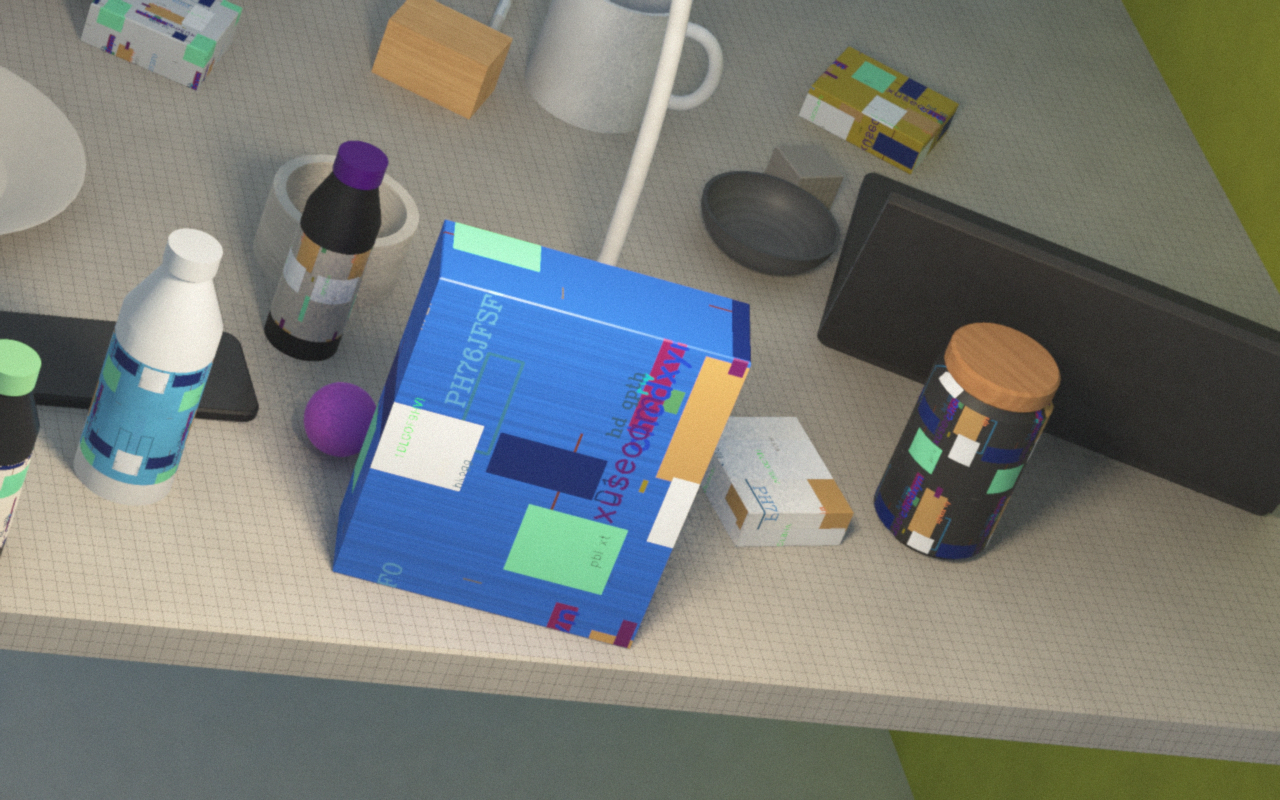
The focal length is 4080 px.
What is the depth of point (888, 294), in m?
2.514
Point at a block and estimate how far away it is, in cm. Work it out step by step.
Location: (442, 55)
Opposite edges: (386, 28), (496, 81)
Size in the image = √((496 − 386)² + (81 − 28)²) = 122 px
Real size ≈ 7.9 cm
Depth = focal length × real size / size in the image = 4080 × 7.9 / 122 = 264.2 cm
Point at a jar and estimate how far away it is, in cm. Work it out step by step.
Location: (967, 441)
Opposite edges: (914, 550), (1020, 332)
Size in the image = √((1020 − 914)² + (550 − 332)²) = 242 px
Real size ≈ 14.6 cm
Depth = focal length × real size / size in the image = 4080 × 14.6 / 242 = 246.1 cm
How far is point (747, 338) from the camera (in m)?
2.190
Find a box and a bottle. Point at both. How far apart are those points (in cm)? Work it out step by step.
Box: at (541, 435), depth ≈ 220.2 cm
Bottle: at (328, 256), depth ≈ 236.1 cm
Difference across the image ≈ 16.3 cm
Depth difference = 236.1 − 220.2 = 15.9 cm
Distance = √(difference across the image² + depth difference²) = √(16.3² + 15.9²) = 22.8 cm
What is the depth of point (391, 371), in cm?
223.8
